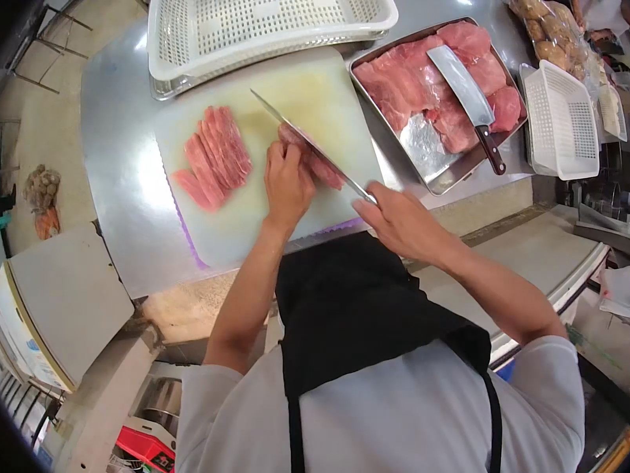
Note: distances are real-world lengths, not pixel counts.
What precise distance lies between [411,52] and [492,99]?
0.228 metres

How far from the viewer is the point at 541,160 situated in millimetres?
456

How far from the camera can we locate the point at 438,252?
10.16 inches

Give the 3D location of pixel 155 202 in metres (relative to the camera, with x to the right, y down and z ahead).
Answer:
(-0.342, -0.070, 0.433)

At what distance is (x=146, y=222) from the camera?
446 mm

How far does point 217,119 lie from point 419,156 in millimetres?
405

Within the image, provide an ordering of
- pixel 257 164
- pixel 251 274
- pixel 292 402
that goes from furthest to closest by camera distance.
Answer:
pixel 257 164, pixel 251 274, pixel 292 402

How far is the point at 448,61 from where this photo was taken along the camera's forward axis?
35.0 cm

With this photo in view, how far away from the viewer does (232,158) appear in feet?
1.279

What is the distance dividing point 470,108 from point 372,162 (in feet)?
0.834

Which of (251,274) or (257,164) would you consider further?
(257,164)

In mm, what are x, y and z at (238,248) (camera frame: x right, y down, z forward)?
(-151, 25, 459)

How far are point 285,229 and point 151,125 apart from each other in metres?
0.389

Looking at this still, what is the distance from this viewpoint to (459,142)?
418 mm

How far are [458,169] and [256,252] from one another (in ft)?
1.506

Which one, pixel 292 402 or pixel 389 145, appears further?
pixel 389 145

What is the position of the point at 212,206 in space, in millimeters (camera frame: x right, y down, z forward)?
(-188, -54, 413)

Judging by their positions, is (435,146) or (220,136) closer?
(220,136)

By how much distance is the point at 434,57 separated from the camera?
348mm

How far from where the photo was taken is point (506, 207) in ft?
4.771

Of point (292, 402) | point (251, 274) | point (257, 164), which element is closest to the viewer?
point (292, 402)

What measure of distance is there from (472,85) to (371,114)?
9.63 inches

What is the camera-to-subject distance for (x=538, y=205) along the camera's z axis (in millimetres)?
1426
